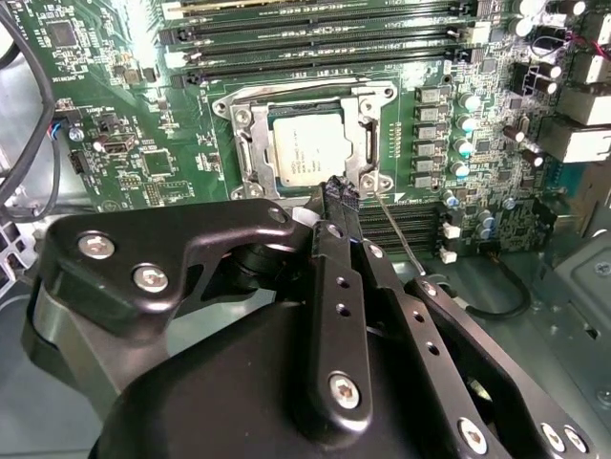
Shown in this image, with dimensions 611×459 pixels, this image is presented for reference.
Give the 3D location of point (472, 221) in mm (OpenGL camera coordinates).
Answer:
(114, 4, -255)

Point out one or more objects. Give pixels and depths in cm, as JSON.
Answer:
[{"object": "cpu cover", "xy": [368, 144], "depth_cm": 22.0}, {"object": "thin metal locking lever", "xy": [404, 244], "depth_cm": 25.9}]

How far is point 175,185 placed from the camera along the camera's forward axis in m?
0.238

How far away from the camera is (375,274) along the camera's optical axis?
0.112 metres

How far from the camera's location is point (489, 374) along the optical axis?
0.095 meters

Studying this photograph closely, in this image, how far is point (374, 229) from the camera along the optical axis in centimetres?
25.5

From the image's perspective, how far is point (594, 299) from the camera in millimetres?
189

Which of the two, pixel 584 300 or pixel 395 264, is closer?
pixel 584 300

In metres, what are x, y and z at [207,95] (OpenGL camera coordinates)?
(-0.054, 0.073, -0.209)

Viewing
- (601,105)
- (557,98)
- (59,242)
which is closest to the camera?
(59,242)

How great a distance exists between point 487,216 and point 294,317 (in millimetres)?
202

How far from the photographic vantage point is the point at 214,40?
0.191 meters

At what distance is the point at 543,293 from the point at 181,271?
0.226m

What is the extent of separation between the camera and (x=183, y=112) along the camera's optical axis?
0.701 ft

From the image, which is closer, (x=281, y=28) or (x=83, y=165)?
(x=281, y=28)

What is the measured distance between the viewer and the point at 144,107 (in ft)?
0.696

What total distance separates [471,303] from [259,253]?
177 millimetres

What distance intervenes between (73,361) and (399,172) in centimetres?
20.4
